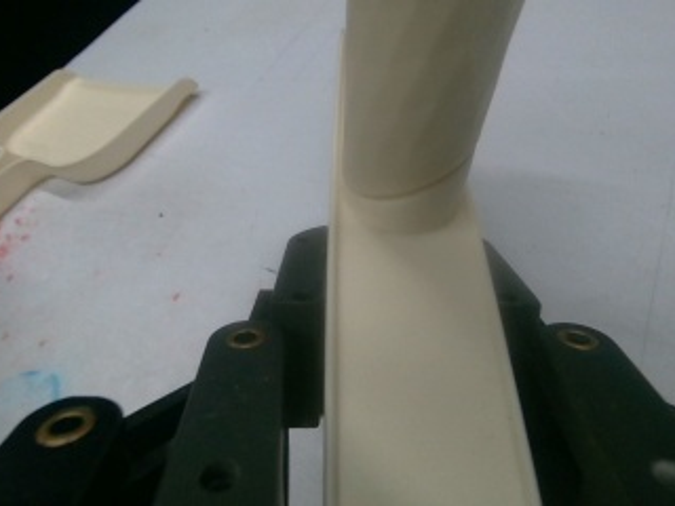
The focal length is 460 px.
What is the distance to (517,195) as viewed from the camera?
0.595 feet

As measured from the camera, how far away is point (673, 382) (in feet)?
0.41

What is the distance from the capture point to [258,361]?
0.224ft

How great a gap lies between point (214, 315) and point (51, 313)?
0.322 ft

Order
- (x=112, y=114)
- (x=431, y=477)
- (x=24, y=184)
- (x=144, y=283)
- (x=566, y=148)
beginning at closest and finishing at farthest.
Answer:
(x=431, y=477) < (x=566, y=148) < (x=144, y=283) < (x=24, y=184) < (x=112, y=114)

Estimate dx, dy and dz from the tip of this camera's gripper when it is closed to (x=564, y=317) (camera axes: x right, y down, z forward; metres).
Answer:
(0.062, 0.012, 0.033)

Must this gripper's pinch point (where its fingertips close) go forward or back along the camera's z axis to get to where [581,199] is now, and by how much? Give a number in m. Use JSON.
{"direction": "forward", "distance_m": 0.059}

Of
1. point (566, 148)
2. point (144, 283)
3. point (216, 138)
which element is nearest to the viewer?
point (566, 148)

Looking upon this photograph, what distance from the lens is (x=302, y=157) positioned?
0.795ft

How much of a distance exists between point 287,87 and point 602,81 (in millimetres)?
177

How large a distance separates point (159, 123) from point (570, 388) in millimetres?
304

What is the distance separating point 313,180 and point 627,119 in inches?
5.53

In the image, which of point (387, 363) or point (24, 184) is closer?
point (387, 363)

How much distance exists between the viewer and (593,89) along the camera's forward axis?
20.4 cm

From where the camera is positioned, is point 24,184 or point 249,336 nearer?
point 249,336

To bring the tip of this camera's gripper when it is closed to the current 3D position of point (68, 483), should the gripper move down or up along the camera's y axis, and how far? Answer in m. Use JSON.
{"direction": "down", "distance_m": 0.017}

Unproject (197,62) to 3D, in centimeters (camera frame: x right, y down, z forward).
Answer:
(-11.0, -15.1, 36.2)

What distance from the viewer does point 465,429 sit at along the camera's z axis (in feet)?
0.22

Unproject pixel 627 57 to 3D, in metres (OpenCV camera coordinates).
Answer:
(0.136, -0.091, 0.210)

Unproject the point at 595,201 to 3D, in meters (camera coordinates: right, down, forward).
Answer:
(0.097, -0.019, 0.168)

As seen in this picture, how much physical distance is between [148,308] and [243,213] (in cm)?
6.3

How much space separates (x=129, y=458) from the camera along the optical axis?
0.208ft

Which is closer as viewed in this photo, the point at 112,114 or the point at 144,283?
the point at 144,283

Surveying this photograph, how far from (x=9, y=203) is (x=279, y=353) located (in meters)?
0.32

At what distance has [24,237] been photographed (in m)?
0.28

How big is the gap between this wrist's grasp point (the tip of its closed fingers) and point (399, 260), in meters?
0.03

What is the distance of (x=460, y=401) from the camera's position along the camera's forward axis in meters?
0.07
